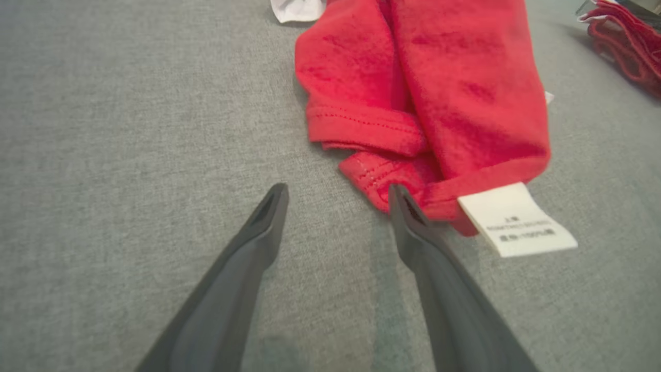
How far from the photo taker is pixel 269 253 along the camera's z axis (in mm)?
81

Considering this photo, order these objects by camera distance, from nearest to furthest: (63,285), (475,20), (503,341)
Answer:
(503,341) → (63,285) → (475,20)

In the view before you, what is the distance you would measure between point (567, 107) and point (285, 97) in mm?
235

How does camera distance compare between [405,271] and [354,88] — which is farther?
[354,88]

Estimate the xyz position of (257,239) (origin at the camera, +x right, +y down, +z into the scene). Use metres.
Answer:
(-0.021, 0.018, 0.075)

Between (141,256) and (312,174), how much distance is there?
0.243 feet

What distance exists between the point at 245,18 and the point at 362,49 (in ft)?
0.348

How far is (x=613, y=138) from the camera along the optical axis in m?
0.200

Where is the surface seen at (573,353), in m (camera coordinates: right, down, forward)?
(0.115, 0.083, 0.111)

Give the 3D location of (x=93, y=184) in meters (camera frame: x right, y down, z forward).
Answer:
(-0.095, 0.003, 0.098)

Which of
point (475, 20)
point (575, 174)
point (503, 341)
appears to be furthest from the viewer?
point (575, 174)

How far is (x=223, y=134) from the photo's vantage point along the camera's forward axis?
122mm

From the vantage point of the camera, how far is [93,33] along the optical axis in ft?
0.473

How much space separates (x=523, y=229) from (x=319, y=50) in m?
0.120

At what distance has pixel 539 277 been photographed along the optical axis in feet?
0.402

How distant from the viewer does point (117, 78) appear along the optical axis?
0.420 feet

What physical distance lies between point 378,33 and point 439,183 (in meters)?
0.083

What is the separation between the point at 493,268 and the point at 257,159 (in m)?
0.123

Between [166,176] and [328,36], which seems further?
[328,36]

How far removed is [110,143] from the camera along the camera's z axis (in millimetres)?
108

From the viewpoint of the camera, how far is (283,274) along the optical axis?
0.097 m

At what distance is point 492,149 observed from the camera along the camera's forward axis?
104 millimetres

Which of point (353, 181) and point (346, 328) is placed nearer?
point (346, 328)
